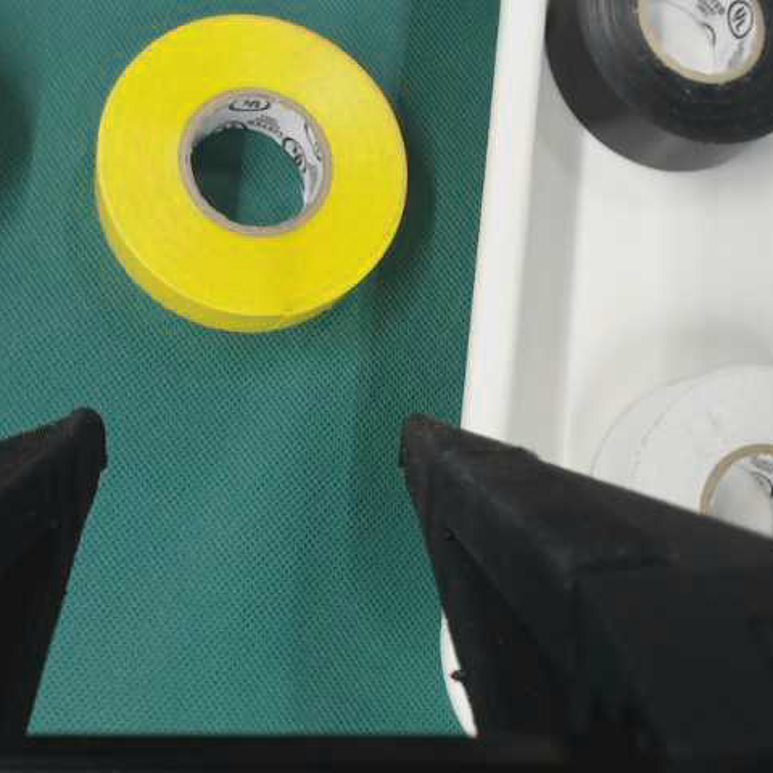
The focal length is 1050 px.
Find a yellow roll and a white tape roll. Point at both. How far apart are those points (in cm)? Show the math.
Yellow roll: at (256, 73), depth ~ 25.1 cm
White tape roll: at (707, 443), depth ~ 25.1 cm
Difference in the image plane ~ 14.0 cm
Depth difference = 25.1 - 25.1 = 0.0 cm
Straight-line distance = sqrt(difference in the image plane**2 + depth difference**2) = sqrt(14.0**2 + 0.0**2) = 14.0 cm
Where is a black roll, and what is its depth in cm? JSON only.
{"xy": [669, 119], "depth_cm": 27.3}
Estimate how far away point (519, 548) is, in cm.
10.6
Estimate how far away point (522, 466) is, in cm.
12.2
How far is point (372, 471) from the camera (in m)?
0.26
